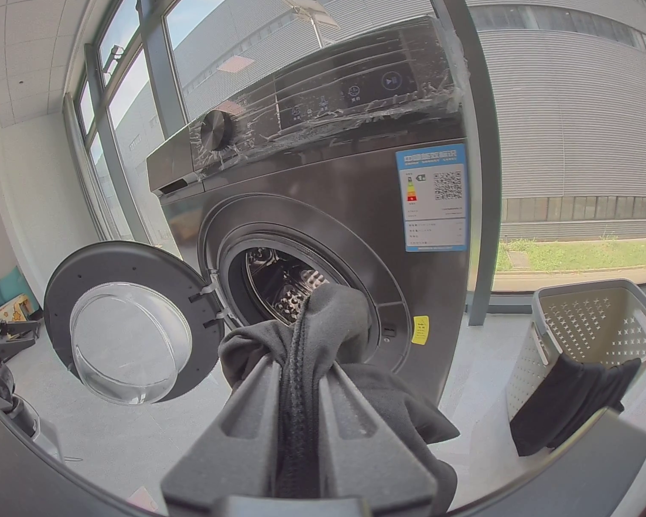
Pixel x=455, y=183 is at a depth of 194 mm.
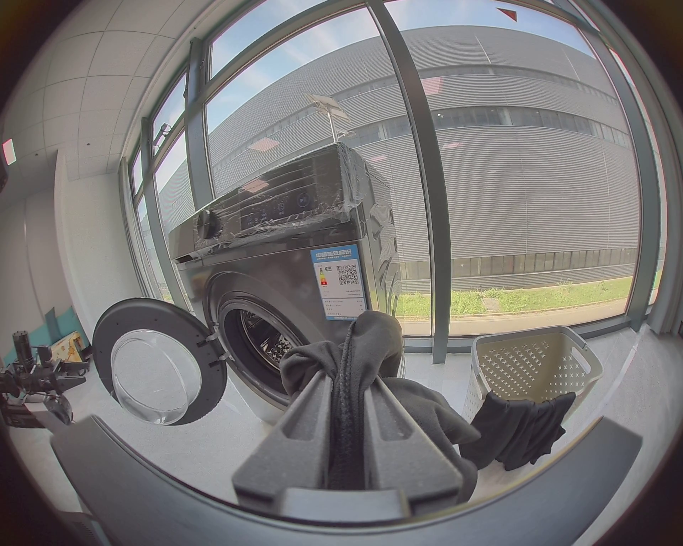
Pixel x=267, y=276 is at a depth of 297 mm.
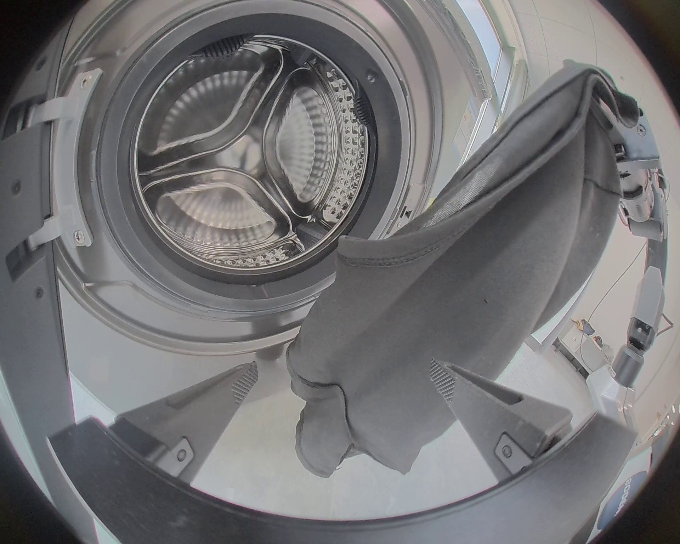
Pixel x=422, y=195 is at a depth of 270 mm.
